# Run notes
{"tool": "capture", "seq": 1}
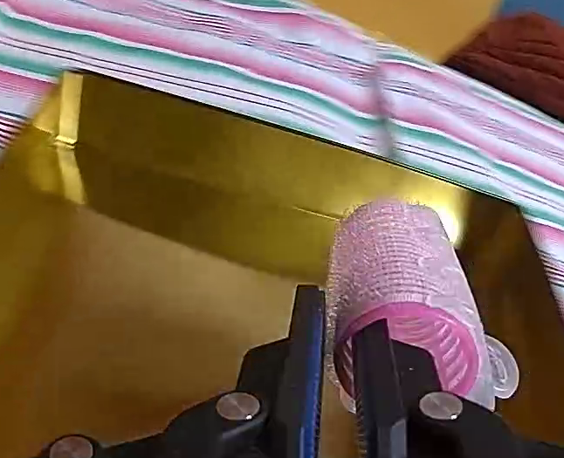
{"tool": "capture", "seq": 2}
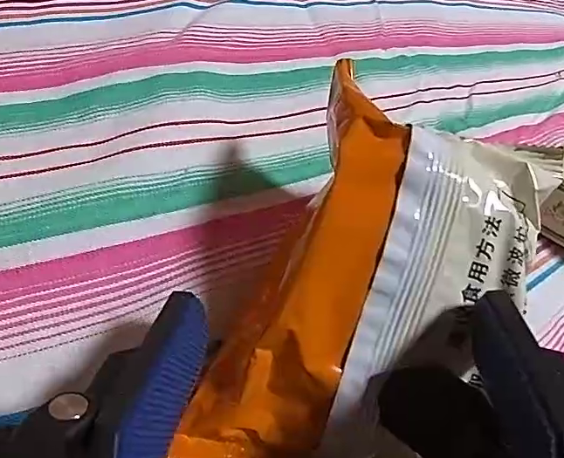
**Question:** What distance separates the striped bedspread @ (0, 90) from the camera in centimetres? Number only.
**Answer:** 16.6

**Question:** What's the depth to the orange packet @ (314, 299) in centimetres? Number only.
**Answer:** 11.4

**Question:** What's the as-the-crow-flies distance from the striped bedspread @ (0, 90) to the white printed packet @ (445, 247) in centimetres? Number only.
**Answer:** 15.4

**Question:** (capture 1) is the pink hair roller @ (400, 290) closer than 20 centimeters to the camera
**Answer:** yes

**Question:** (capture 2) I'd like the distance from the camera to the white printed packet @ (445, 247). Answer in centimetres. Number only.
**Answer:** 11.5

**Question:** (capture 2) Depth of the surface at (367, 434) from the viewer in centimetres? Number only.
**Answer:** 11.5

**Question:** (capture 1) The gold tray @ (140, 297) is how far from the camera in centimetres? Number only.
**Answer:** 23.8

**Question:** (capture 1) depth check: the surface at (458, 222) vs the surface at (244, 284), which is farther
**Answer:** surface at (458, 222)

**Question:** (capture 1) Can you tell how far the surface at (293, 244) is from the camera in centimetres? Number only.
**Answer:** 28.8

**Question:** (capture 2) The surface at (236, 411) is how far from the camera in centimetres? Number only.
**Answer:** 11.5

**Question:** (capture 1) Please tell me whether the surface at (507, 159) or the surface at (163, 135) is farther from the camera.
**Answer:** surface at (507, 159)

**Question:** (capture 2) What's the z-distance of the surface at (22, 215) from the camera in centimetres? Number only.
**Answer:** 14.4

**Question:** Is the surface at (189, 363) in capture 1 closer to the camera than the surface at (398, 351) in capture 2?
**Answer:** no

